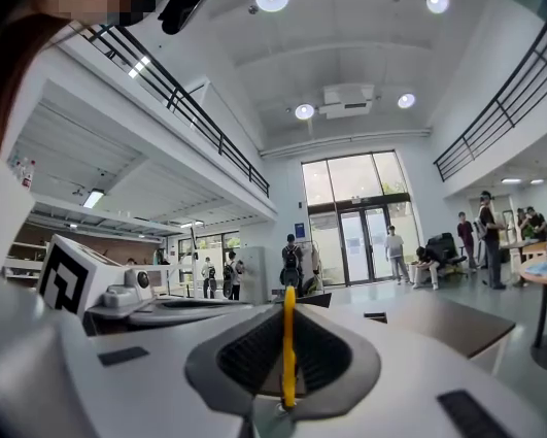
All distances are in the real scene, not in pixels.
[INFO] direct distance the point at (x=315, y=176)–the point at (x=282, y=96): 2.7 metres
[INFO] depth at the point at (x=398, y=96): 3.4 metres
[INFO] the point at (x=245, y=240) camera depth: 5.1 metres
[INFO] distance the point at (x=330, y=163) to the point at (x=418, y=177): 3.1 metres
